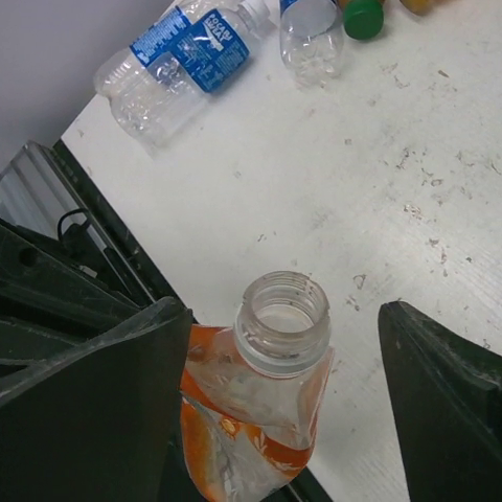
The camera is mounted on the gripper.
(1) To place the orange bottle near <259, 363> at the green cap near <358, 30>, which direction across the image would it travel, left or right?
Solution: Right.
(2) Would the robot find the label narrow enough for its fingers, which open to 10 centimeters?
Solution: Yes.
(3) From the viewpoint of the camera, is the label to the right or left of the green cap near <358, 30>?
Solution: Left.
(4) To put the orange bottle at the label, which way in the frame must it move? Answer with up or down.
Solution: Up.
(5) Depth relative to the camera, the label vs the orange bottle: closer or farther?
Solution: Farther.
